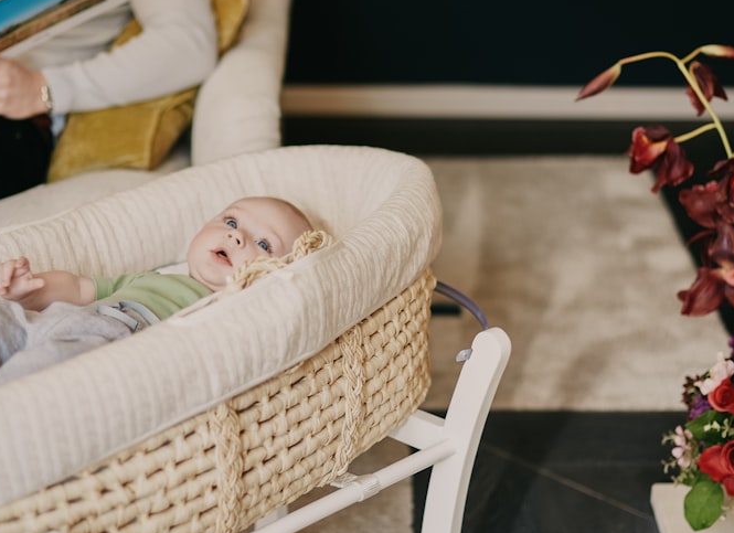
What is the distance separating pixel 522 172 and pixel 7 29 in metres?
1.46

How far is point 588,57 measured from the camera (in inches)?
122

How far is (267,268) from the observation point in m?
1.10

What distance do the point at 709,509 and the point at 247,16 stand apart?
1.13 metres

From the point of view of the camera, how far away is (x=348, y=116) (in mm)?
3129

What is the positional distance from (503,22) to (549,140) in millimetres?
339

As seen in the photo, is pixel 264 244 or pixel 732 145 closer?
pixel 264 244

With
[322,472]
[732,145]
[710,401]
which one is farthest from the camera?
[732,145]

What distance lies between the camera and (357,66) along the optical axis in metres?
3.11

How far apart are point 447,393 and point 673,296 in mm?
568

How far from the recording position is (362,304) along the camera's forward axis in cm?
116

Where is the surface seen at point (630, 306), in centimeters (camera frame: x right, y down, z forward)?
(50, 7, 227)

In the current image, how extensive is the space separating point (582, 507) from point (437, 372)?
39cm

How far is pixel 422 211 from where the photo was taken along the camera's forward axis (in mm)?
1261

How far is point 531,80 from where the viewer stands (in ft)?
10.3

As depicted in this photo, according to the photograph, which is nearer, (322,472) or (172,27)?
(322,472)

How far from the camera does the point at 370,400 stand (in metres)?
1.22

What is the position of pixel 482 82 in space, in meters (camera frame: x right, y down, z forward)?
(0.30, -0.48, 3.13)

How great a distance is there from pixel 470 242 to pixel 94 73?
987mm

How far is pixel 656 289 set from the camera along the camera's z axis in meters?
2.32

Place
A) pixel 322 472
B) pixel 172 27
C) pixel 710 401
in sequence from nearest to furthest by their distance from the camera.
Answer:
pixel 322 472
pixel 710 401
pixel 172 27

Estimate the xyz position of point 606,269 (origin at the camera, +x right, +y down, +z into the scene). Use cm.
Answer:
(48, 1, 240)
